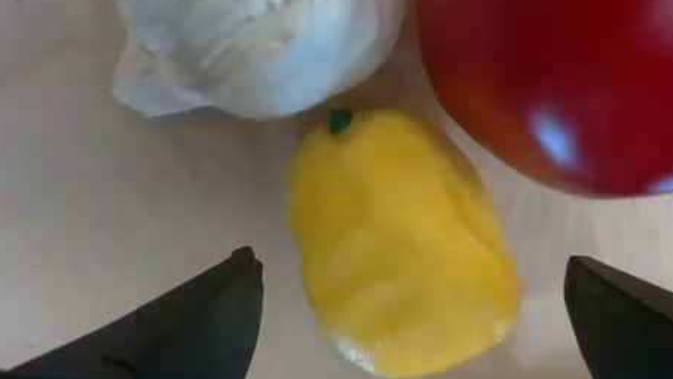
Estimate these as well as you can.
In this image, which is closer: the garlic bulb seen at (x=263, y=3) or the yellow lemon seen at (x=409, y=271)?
garlic bulb
